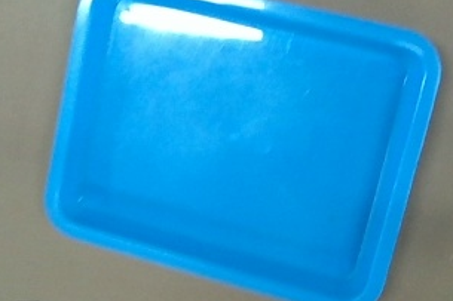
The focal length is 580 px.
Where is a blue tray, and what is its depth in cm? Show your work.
Position in the image: (241, 131)
Endpoints: (64, 95), (411, 181)
Size in pixels = √((411 - 64)² + (181 - 95)²) = 357 px
Physical size ≈ 33.3 cm
Depth = focal length · physical size / size in pixels = 580 · 33.3 / 357 = 54.1 cm
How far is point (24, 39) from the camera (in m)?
0.581
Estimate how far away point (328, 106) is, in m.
0.538
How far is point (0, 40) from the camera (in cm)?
58.5
